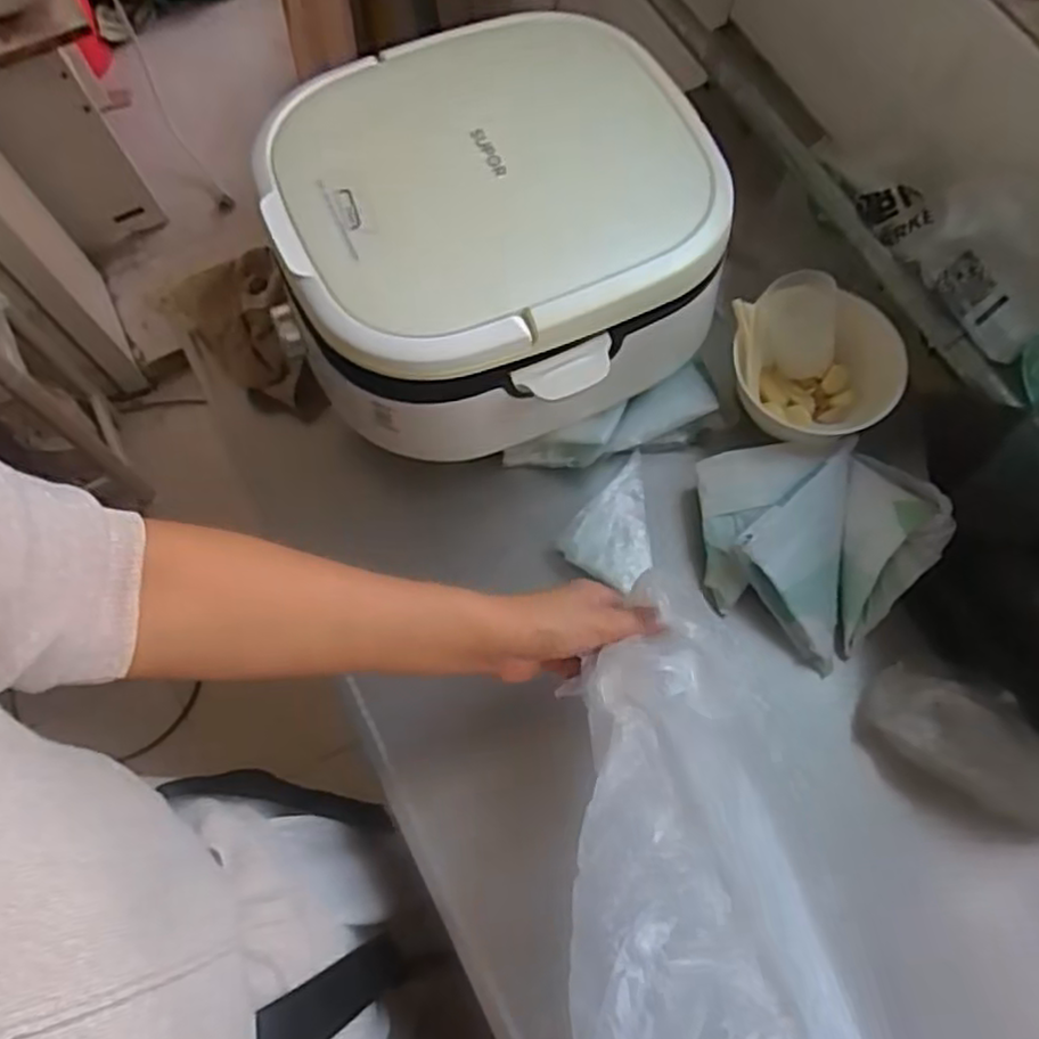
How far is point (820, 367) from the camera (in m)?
0.592
